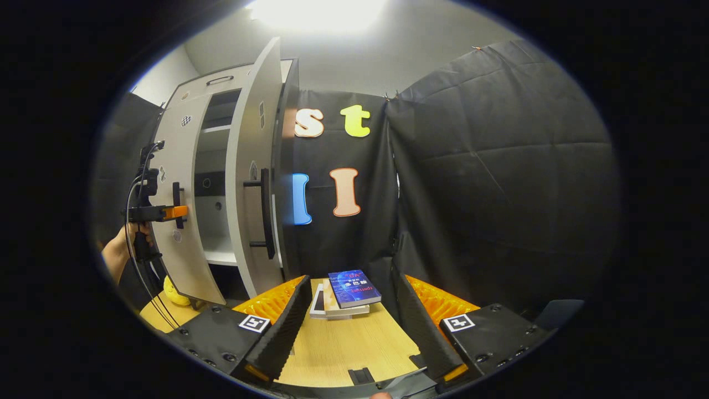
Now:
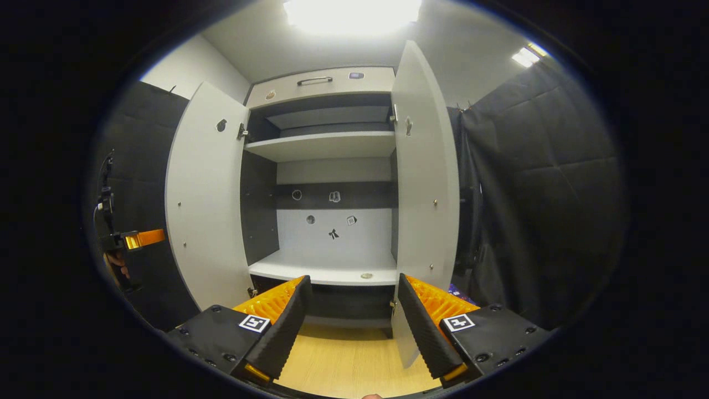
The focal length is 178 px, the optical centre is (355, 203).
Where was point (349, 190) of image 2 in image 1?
hidden
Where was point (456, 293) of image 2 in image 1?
[364, 282]
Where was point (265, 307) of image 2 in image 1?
on the gripper
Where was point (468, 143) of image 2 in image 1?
[389, 131]
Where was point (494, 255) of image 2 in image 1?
[413, 243]
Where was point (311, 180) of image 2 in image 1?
[218, 170]
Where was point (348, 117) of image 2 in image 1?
hidden
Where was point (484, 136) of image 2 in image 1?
[404, 123]
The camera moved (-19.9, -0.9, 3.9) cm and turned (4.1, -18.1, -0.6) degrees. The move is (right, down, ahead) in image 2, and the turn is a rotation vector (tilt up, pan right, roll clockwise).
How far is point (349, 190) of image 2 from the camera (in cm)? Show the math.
In image 1: hidden, so can't triangulate
Depth ~ 73.1 cm
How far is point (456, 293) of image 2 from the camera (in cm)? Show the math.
In image 1: (364, 282)
Lens distortion: too large to triangulate
Depth ~ 60.5 cm
